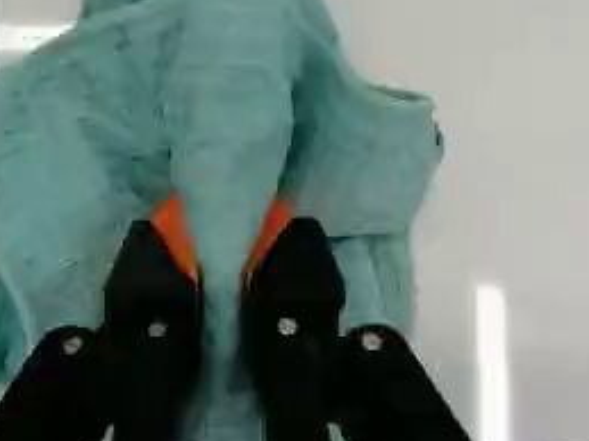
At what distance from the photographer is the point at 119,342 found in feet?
0.407

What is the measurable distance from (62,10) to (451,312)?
0.609 ft

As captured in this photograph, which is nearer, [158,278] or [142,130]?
[158,278]

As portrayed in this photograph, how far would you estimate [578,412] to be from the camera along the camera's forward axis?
229 millimetres

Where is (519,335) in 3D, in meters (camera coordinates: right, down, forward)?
(0.081, 0.040, 0.224)

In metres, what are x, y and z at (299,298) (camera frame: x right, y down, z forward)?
(0.000, 0.017, 0.127)

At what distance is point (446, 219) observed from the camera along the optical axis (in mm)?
217

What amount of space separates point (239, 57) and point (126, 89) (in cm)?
3.6

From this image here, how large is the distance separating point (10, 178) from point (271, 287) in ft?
0.281

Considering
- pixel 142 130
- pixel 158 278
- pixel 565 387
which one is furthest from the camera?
pixel 565 387

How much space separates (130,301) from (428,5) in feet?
0.528

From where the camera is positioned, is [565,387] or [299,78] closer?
[299,78]

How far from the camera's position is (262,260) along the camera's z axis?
13.9 cm

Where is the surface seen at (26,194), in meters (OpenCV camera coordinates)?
(-0.079, -0.007, 0.154)

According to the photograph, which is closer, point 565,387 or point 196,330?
point 196,330

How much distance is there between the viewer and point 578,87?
0.221m

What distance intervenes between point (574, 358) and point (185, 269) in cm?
16.4

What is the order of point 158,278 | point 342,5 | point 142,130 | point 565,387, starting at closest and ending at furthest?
point 158,278 → point 142,130 → point 342,5 → point 565,387

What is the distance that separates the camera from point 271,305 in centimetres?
12.8

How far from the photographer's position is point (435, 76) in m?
0.212

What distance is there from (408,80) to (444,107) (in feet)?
0.057

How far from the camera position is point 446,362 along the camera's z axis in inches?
8.68

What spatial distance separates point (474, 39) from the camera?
213 millimetres
